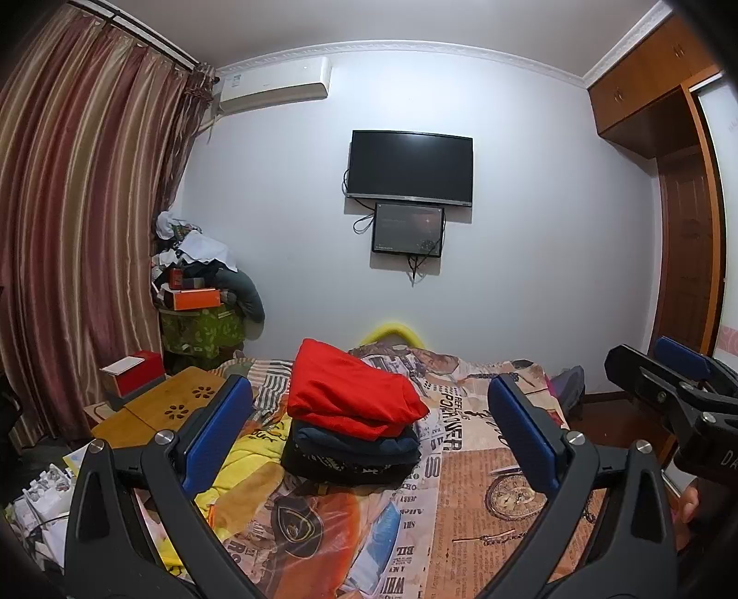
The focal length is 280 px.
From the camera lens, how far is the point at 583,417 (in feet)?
4.620

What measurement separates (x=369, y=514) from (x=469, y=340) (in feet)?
4.640

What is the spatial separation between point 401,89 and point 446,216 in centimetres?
92.7

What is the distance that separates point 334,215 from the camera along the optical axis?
1657mm

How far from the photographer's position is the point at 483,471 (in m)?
0.448

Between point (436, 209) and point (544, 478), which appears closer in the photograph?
point (544, 478)

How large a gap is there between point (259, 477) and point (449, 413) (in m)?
0.485

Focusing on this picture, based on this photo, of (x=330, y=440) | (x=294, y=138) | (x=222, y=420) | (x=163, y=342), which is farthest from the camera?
(x=294, y=138)

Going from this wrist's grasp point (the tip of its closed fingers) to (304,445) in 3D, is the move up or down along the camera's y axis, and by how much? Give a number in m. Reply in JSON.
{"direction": "down", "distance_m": 0.230}

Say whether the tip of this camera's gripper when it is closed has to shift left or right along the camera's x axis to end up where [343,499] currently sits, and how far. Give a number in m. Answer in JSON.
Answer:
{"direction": "left", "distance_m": 0.053}

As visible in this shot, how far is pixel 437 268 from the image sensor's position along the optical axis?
163.0 cm

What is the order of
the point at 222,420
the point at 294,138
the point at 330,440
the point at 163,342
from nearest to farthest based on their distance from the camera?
the point at 222,420, the point at 330,440, the point at 163,342, the point at 294,138

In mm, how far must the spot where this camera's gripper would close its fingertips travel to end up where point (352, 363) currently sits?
478

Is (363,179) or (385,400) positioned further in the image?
(363,179)

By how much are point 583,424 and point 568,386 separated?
0.369 metres

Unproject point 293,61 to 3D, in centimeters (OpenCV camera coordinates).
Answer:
(-54.1, -164.1, 139.9)

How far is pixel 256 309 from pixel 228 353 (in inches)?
13.14

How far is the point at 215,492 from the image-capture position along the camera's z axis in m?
0.377

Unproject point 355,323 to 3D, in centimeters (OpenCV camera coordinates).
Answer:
(-9.3, 16.4, 173.4)

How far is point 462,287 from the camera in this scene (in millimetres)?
1627

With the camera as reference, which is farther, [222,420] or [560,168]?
[560,168]

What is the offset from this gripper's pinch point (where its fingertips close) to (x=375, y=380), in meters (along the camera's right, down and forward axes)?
(0.010, 0.135, 0.427)

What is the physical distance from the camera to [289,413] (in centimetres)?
42.7

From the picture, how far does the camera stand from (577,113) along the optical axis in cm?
133.5

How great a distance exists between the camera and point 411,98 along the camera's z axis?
148.7cm

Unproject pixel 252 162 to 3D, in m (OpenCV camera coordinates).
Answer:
(-0.810, -0.922, 1.668)

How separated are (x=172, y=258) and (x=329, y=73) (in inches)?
62.82
